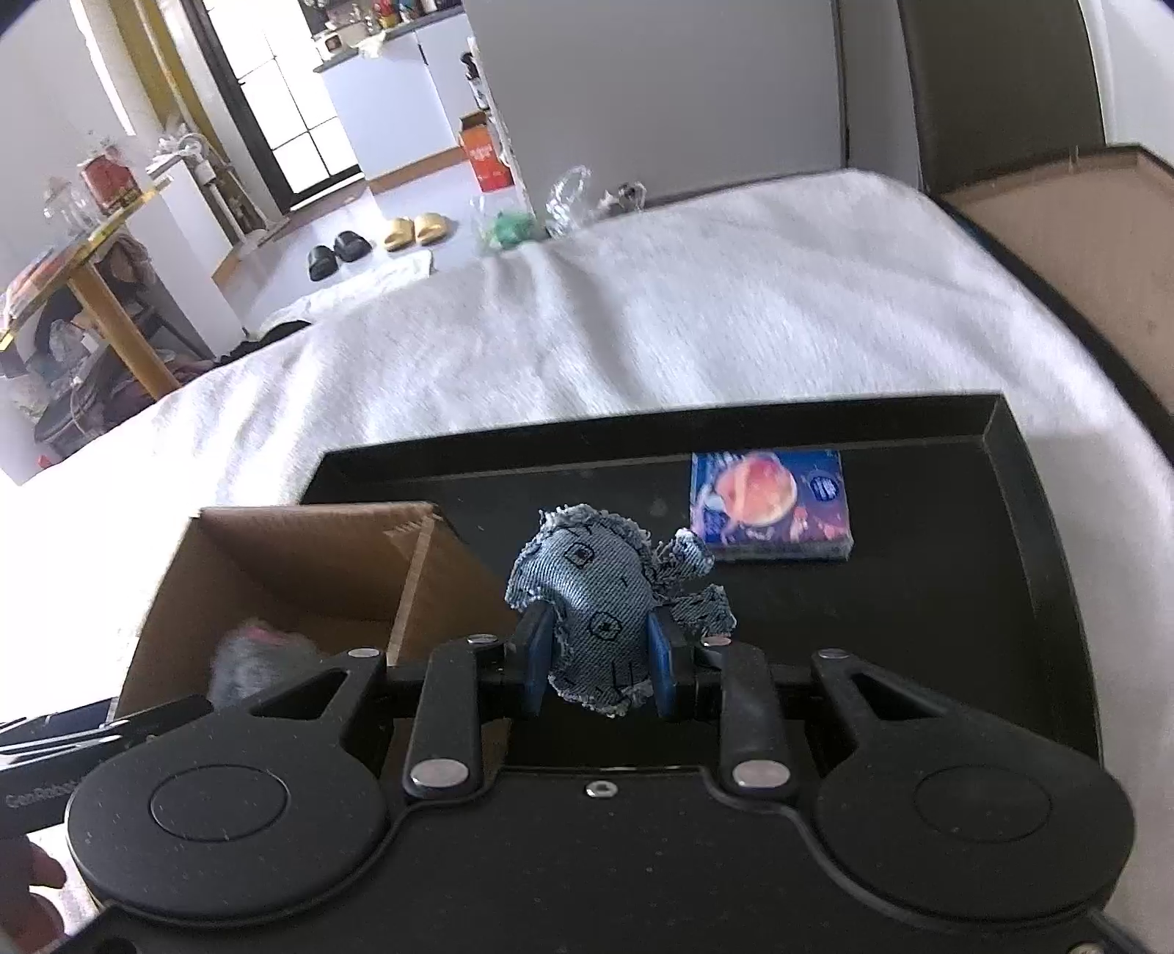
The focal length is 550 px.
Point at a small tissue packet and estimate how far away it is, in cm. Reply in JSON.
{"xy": [756, 505], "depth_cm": 22.9}
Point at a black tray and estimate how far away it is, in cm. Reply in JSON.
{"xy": [952, 591], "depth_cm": 20.1}
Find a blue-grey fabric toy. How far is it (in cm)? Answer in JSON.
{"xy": [588, 561], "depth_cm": 12.6}
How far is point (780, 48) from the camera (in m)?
0.982
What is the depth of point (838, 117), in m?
1.140
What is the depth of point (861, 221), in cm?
38.0
